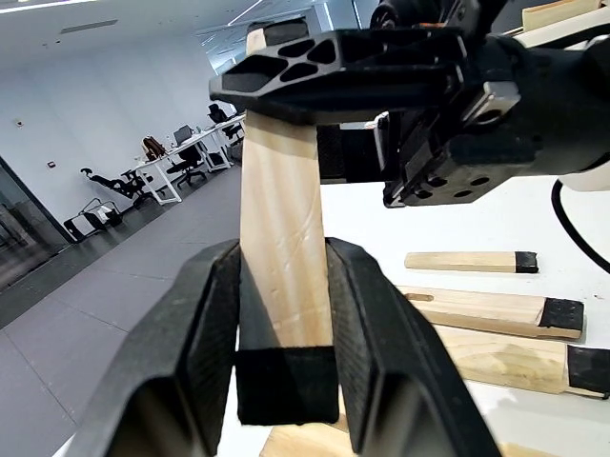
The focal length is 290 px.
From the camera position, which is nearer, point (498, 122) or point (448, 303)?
point (498, 122)

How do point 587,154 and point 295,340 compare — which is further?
point 587,154

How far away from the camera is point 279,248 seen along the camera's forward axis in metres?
0.093

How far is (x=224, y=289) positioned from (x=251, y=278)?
0.58 inches

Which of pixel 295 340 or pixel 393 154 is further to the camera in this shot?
pixel 393 154

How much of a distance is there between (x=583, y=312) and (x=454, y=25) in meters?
0.287

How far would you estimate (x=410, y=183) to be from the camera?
0.443 ft

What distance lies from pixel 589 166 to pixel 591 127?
27mm

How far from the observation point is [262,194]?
9.9 centimetres

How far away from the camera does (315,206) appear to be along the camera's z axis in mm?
97

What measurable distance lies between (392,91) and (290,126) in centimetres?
3.7

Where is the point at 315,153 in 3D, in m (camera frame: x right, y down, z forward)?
(0.005, -0.031, 0.102)

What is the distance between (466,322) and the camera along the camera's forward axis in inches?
11.57

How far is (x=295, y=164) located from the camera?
0.101 meters

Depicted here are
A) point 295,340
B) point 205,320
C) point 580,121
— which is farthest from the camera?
point 580,121

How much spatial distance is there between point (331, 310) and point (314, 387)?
22 millimetres

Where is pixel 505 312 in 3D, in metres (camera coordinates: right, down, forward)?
(0.196, 0.070, 0.278)

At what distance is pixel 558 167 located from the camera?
0.445ft

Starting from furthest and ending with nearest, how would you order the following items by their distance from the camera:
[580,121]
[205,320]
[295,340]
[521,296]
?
[521,296], [580,121], [295,340], [205,320]

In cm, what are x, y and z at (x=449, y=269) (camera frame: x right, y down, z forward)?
(19.3, 3.9, 37.8)

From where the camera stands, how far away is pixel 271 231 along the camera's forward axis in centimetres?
9.5

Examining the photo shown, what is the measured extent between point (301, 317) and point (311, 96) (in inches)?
2.88

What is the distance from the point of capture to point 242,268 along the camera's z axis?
0.091 metres
